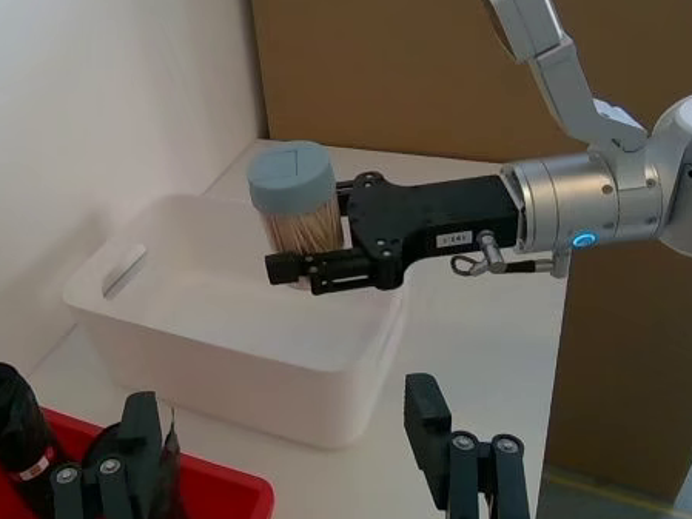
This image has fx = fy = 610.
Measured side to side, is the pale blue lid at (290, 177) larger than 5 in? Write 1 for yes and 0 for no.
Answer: 0
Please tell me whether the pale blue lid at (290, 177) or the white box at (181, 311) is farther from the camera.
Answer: the white box
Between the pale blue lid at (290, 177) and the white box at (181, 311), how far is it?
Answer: about 38.7 cm
